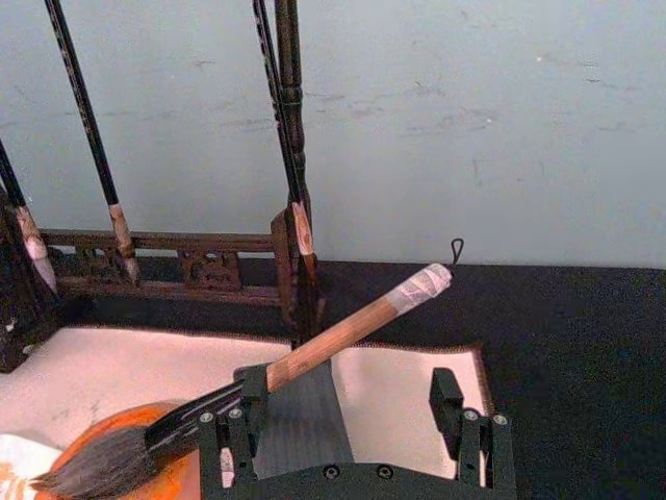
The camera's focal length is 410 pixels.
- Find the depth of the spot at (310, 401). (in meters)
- About 0.23 meters from the camera.
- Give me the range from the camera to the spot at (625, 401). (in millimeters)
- The camera is 281 millimeters from the spot at (625, 401).
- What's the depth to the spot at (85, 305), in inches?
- The camera is 16 inches from the spot at (85, 305).
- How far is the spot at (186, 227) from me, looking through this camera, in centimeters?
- The camera is 50 centimeters from the spot at (186, 227).
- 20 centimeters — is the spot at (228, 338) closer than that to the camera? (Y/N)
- N
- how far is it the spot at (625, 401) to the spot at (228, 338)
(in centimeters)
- Roughly 31 centimeters.
